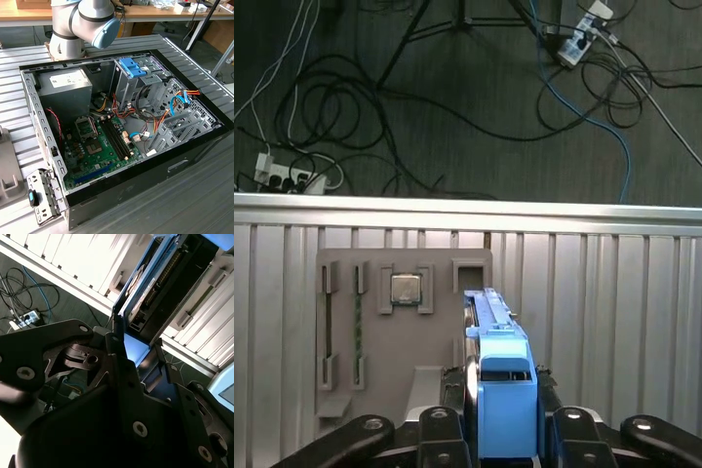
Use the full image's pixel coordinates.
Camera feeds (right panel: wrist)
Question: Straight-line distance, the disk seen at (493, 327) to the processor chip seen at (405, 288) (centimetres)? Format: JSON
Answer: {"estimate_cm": 29.9}

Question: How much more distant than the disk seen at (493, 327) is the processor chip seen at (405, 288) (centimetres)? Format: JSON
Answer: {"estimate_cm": 28.6}

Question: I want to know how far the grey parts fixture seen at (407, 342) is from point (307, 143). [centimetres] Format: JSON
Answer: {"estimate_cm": 103.7}

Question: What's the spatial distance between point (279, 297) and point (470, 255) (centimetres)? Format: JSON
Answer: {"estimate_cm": 23.3}

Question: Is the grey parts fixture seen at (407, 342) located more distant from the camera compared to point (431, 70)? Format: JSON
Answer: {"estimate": false}

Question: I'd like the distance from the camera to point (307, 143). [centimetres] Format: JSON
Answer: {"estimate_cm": 128.4}

